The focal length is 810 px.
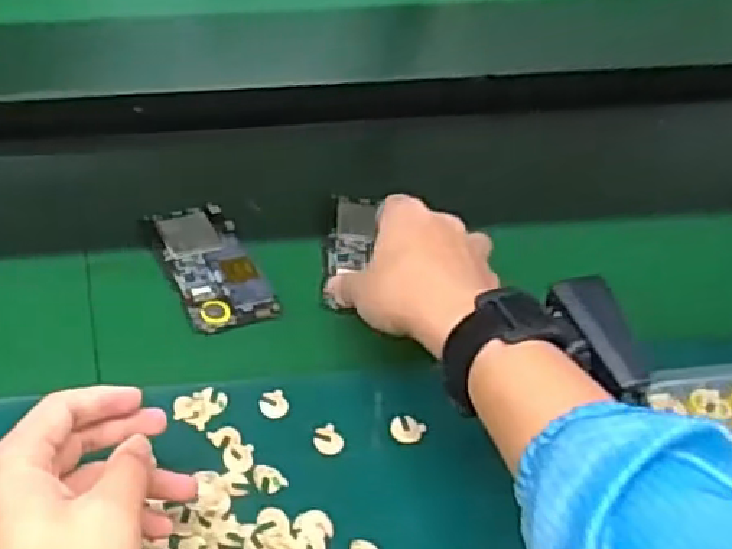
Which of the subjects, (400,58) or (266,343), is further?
(400,58)

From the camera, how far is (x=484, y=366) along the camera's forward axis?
0.430 m

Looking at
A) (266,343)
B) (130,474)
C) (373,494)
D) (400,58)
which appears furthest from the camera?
(400,58)

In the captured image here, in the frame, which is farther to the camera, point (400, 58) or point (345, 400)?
point (400, 58)

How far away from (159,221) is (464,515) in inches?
11.96

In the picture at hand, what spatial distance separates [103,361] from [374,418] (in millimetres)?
177

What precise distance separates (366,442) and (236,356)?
0.332ft

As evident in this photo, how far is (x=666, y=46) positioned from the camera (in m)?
1.279

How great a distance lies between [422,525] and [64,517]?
0.737 ft

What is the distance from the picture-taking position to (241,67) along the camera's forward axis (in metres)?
1.175

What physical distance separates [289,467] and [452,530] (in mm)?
94

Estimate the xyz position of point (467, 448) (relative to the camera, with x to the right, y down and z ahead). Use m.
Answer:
(0.054, 0.104, 0.517)

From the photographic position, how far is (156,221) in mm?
616

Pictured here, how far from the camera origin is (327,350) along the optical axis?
556 millimetres

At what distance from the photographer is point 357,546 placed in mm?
456

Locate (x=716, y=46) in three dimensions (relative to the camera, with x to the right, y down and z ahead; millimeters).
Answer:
(442, -303, 1288)

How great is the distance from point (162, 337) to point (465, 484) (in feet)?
0.691

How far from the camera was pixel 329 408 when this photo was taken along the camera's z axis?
515 millimetres

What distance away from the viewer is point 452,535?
475mm

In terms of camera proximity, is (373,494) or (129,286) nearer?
(373,494)

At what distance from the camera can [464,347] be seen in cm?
44.5

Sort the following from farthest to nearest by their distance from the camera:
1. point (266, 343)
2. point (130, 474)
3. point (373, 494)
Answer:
point (266, 343)
point (373, 494)
point (130, 474)

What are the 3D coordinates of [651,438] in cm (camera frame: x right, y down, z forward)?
(10.4, 6.5, 36.0)
